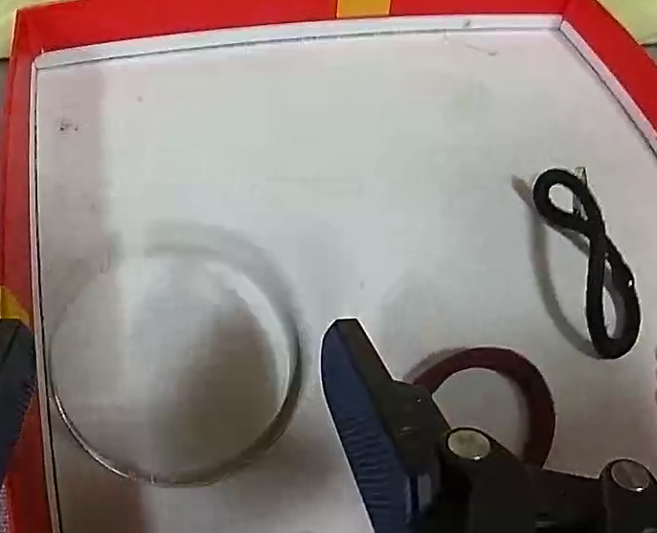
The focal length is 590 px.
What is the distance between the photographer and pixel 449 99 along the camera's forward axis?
227 millimetres

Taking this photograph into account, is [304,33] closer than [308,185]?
No

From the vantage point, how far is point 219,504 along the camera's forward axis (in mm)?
138

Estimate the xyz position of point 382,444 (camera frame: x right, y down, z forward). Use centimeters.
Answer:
(1.0, 2.8, 9.1)

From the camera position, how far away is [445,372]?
0.536ft

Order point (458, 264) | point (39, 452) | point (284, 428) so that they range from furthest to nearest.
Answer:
1. point (458, 264)
2. point (284, 428)
3. point (39, 452)

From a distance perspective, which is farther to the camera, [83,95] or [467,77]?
[467,77]

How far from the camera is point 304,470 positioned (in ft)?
0.48

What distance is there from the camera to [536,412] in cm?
16.2

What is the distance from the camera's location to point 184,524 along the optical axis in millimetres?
134

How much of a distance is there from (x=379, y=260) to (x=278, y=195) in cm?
3.9

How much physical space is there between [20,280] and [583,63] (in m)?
0.27

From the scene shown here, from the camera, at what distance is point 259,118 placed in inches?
7.96

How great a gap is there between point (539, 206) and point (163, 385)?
140 millimetres

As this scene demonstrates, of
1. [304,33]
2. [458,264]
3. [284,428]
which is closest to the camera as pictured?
[284,428]

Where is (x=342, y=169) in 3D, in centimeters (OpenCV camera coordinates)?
(0.5, -3.2, 19.7)

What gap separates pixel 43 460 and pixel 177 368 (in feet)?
0.14

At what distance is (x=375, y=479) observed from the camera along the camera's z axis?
0.09 meters

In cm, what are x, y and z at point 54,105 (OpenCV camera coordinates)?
(-9.7, -5.7, 18.7)

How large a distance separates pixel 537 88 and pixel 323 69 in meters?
0.10

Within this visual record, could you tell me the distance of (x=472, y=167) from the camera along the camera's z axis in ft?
0.69

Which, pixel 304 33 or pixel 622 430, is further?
pixel 304 33

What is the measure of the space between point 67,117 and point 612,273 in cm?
20.0
